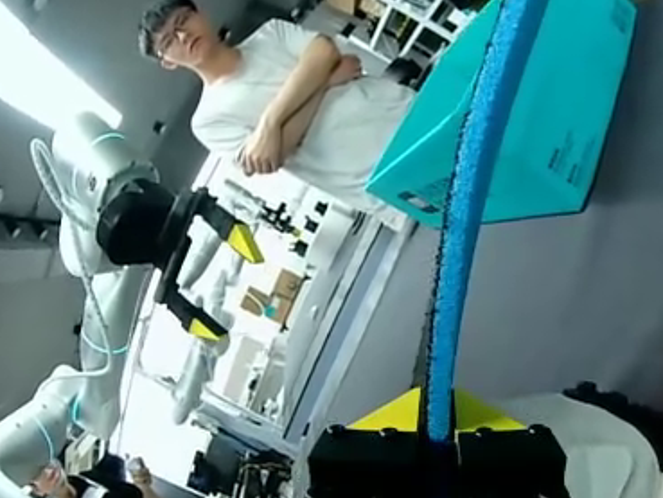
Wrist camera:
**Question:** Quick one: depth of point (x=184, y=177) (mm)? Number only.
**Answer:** 4596

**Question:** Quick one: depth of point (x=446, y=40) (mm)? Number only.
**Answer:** 3873

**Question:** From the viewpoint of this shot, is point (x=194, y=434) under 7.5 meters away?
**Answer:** yes

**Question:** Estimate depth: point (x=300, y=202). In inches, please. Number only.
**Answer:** 159.3

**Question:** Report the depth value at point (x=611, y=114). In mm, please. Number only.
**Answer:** 267

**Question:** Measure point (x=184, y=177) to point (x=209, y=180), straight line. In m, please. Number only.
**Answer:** 0.358

